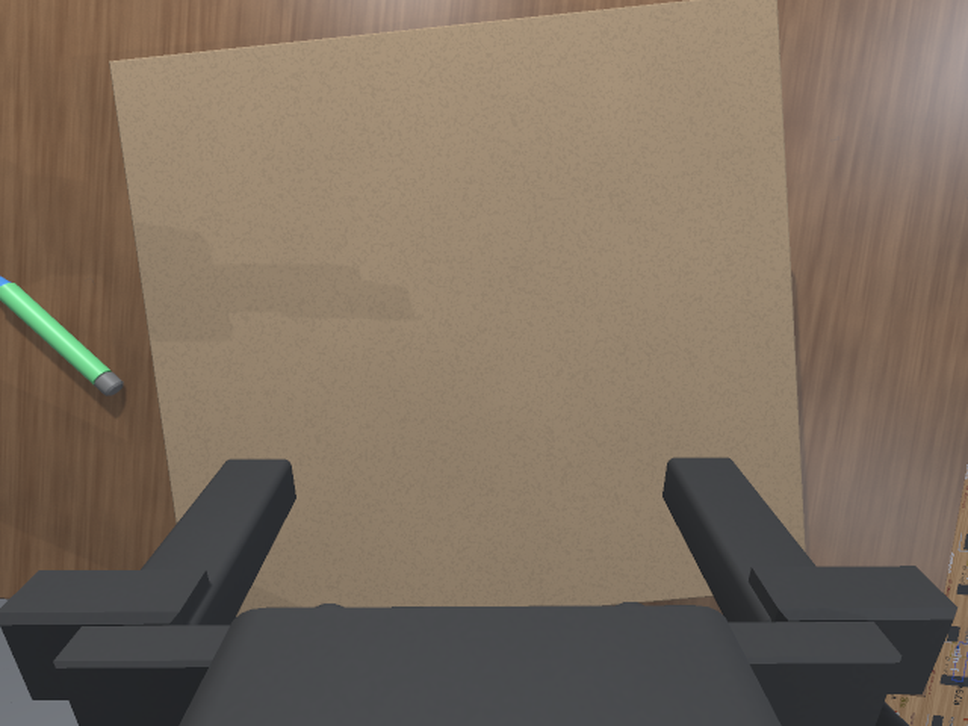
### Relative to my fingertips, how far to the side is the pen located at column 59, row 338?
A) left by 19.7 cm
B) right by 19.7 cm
A)

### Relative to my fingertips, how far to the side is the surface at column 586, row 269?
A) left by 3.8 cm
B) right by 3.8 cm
B)

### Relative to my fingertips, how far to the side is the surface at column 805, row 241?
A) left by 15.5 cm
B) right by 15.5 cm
B)

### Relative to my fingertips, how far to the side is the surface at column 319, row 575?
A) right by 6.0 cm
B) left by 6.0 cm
B)

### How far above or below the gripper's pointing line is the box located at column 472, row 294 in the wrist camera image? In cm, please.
Up by 1.3 cm.

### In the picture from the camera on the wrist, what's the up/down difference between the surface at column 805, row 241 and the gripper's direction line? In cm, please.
Up by 1.9 cm.

